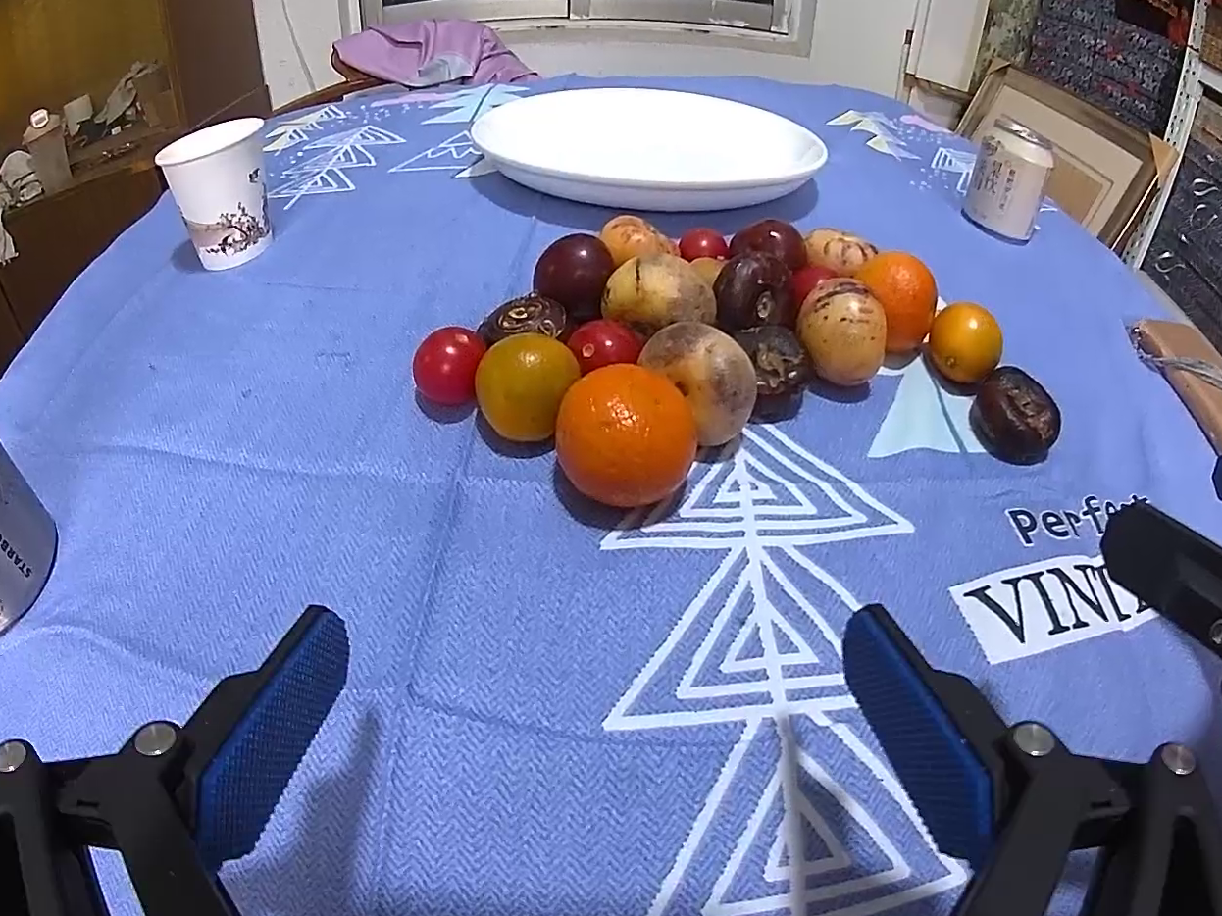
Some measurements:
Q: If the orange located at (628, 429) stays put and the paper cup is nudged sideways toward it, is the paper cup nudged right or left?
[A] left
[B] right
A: [B] right
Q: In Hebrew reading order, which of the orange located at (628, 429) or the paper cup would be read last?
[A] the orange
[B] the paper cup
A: [B] the paper cup
